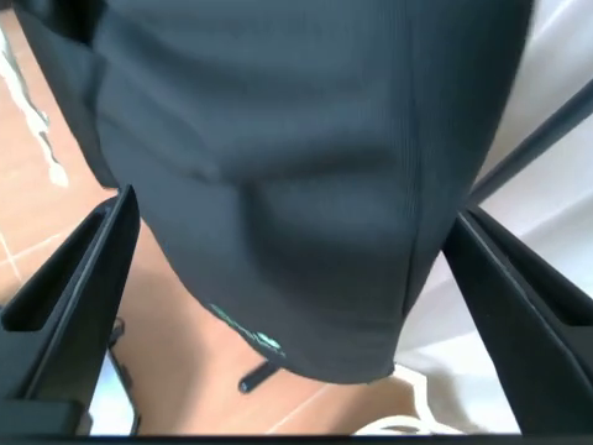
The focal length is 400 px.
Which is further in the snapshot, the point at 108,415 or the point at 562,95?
the point at 108,415

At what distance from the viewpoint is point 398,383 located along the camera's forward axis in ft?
3.95

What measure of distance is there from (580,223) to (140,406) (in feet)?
3.35

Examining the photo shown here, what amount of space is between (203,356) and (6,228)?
2.325 ft

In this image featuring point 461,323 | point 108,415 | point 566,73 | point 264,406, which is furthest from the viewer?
point 264,406

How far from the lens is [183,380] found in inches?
41.60

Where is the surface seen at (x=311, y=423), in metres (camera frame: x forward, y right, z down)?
(1.087, 0.040, 0.544)

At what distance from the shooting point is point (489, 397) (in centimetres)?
95.4

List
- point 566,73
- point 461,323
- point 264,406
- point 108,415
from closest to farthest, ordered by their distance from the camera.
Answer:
point 566,73 < point 108,415 < point 461,323 < point 264,406

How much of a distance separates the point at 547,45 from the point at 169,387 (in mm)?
1067

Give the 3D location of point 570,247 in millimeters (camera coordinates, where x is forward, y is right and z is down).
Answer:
(654, 418, 39)

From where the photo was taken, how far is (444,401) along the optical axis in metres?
1.12

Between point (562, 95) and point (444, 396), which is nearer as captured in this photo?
point (562, 95)

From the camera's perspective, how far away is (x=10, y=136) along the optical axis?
1262 millimetres

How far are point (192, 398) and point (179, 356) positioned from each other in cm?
11.6

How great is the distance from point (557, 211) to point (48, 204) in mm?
1305

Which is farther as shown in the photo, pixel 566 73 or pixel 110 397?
pixel 110 397

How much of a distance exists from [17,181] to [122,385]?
814 millimetres

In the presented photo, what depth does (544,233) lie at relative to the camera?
27.84 inches

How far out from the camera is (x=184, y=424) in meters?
1.01

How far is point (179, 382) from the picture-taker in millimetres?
1051

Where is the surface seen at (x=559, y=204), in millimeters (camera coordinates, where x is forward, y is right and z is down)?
(673, 414, -29)

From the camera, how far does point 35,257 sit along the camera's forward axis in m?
1.10
